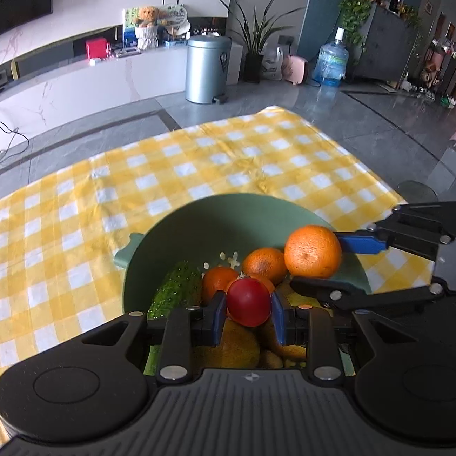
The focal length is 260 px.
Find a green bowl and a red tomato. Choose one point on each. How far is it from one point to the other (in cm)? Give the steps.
Green bowl: pixel (215, 218), depth ~ 24.9 cm
Red tomato: pixel (249, 302), depth ~ 14.2 cm
Gap across the image ~ 6.3 cm
Depth gap = 24.9 - 14.2 = 10.7 cm
Distance = sqrt(gap across the image**2 + depth gap**2) = sqrt(6.3**2 + 10.7**2) = 12.4 cm
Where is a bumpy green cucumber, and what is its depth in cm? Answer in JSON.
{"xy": [174, 289], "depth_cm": 18.0}
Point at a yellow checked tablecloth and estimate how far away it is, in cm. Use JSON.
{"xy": [74, 218], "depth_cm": 29.1}
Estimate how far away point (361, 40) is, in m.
1.83
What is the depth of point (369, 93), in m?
2.21
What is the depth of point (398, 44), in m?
2.06
